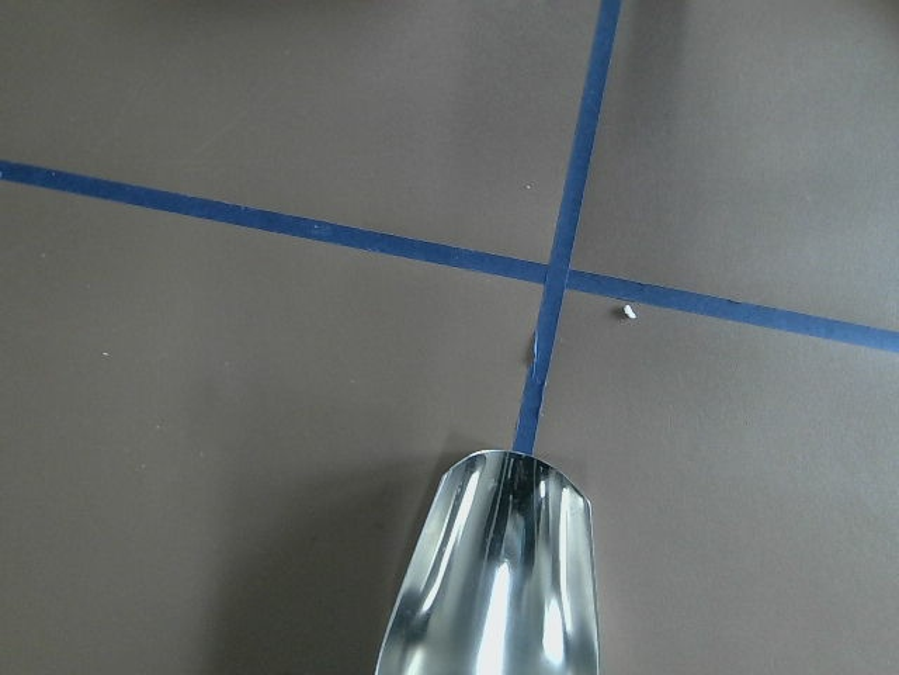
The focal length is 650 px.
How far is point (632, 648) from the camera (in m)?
0.317
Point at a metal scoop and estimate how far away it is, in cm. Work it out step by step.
Position in the image: (497, 594)
Endpoints: (410, 562), (593, 562)
Size in the image = 593 - 410 = 183 px
Real size ≈ 8.6 cm
Distance from the camera = focal length · real size / size in the image = 650 · 8.6 / 183 = 30.5 cm
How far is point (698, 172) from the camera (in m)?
0.324
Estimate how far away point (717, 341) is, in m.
0.321
